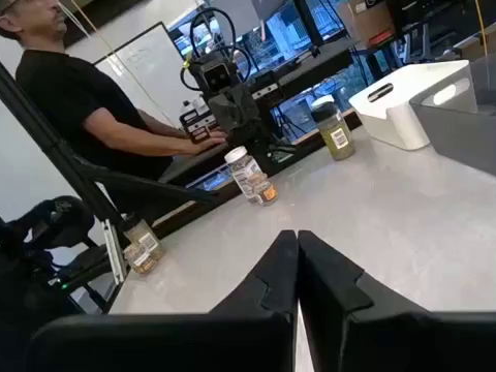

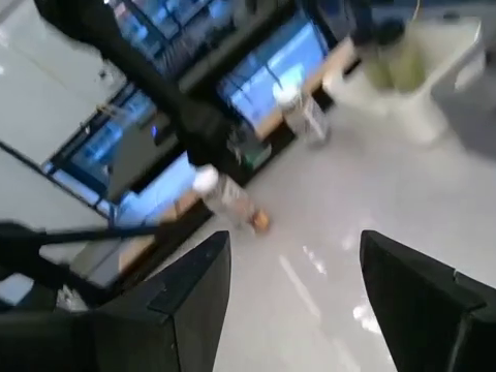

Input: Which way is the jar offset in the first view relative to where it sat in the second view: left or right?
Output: right
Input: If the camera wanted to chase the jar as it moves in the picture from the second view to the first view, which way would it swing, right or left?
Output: right
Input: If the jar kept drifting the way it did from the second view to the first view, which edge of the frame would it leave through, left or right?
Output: right
